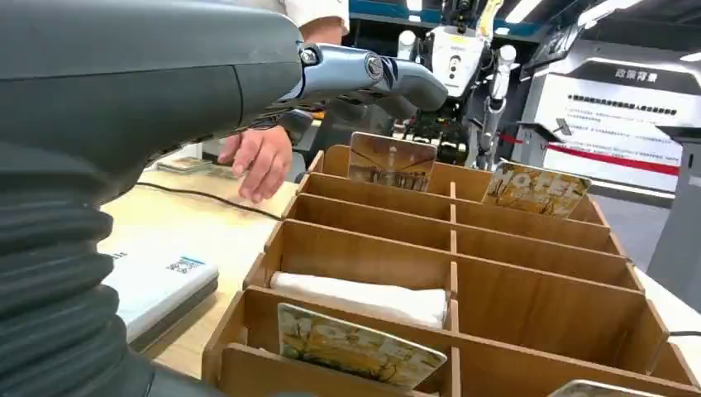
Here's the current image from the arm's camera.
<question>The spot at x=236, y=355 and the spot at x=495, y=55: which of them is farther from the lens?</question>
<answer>the spot at x=495, y=55</answer>
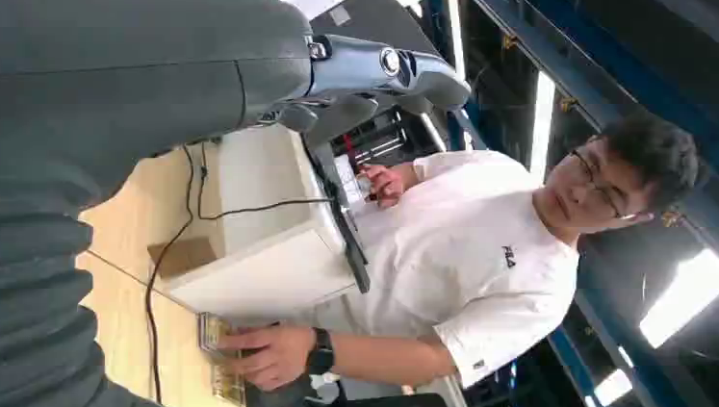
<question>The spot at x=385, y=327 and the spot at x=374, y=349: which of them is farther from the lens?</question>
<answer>the spot at x=385, y=327</answer>
